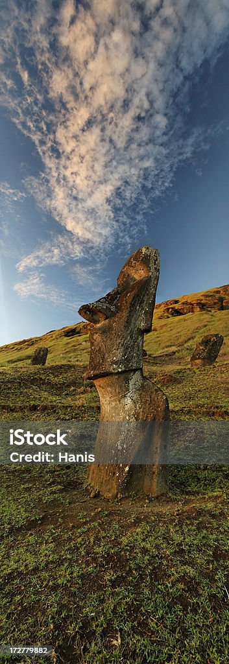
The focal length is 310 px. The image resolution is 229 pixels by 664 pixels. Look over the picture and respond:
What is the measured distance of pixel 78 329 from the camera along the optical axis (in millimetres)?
78312

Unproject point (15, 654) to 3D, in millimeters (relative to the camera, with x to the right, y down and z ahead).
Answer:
(-672, 2185, 2104)

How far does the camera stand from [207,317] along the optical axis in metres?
57.5

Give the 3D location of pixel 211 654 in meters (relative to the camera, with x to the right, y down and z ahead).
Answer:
(0.62, 2.07, 1.99)

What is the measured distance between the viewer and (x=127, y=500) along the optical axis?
4773 millimetres

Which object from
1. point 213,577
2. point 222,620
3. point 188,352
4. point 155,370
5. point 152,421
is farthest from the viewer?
point 188,352

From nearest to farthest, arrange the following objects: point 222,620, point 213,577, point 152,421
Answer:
point 222,620 → point 213,577 → point 152,421

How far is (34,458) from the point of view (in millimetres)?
7598

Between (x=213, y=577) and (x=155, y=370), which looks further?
(x=155, y=370)

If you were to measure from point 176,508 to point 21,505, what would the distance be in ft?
7.61

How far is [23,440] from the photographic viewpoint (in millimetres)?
8797

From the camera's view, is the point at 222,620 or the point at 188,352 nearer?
the point at 222,620

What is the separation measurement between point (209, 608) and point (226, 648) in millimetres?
311

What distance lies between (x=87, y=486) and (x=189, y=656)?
369 centimetres

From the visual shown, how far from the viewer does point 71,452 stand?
7816mm

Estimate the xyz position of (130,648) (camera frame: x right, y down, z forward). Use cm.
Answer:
(11, 214, 209)

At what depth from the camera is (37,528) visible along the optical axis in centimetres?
394

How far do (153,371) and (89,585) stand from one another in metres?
17.1

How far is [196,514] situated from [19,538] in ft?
7.18

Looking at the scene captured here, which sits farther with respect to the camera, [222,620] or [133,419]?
[133,419]

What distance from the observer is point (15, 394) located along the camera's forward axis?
13.9m

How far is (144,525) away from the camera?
12.1ft

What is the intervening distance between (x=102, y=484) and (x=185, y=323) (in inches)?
2038
